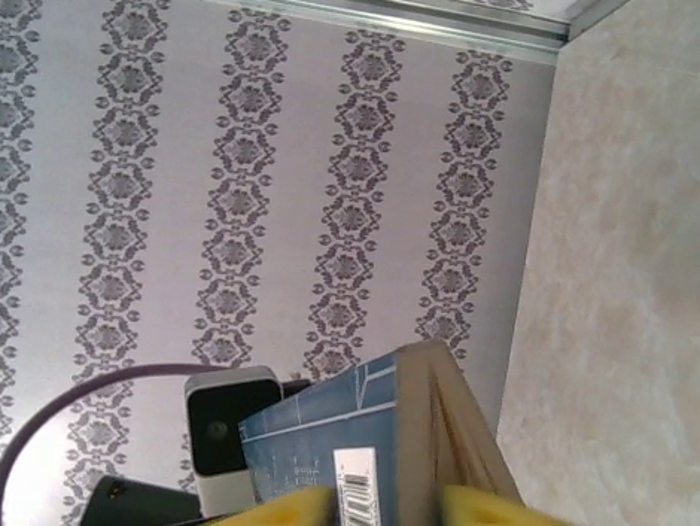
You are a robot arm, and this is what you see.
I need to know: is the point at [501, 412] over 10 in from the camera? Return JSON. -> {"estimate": true}
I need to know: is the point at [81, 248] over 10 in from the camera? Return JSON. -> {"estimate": true}
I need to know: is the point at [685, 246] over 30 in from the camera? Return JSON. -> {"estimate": false}
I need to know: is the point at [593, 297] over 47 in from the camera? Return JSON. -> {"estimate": false}
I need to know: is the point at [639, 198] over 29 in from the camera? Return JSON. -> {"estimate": false}
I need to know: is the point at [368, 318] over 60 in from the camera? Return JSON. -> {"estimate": false}
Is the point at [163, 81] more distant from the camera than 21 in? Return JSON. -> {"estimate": true}
